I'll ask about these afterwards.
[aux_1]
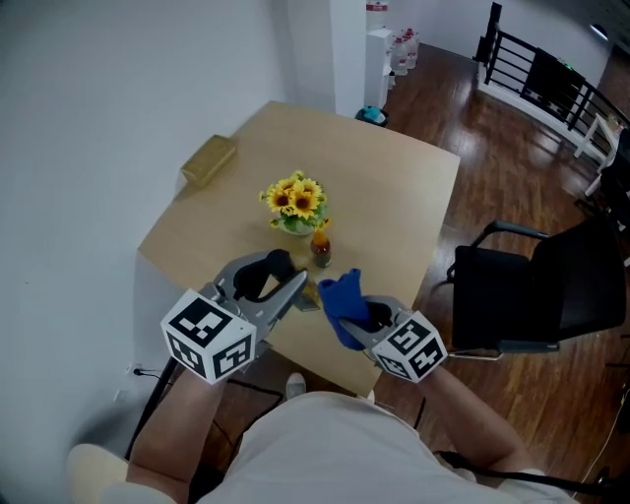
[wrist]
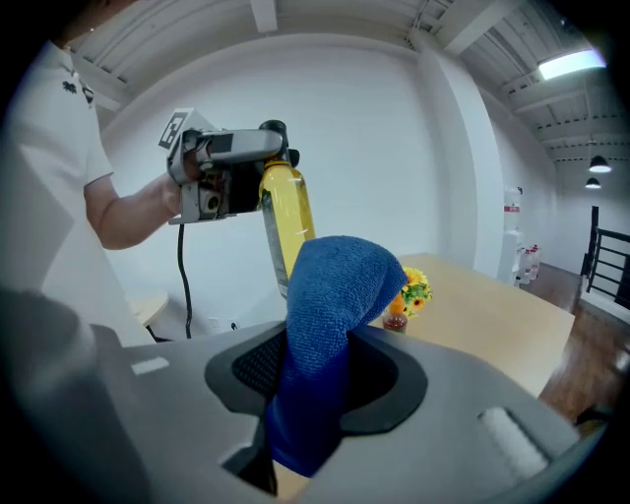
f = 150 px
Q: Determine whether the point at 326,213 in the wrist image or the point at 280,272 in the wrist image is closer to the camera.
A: the point at 280,272 in the wrist image
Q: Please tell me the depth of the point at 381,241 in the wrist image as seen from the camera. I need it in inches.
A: about 37.6 inches
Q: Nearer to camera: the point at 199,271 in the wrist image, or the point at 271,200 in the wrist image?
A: the point at 271,200 in the wrist image
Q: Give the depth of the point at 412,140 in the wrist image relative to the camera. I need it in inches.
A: about 32.3 inches
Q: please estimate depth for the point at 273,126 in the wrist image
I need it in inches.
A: about 4.8 inches
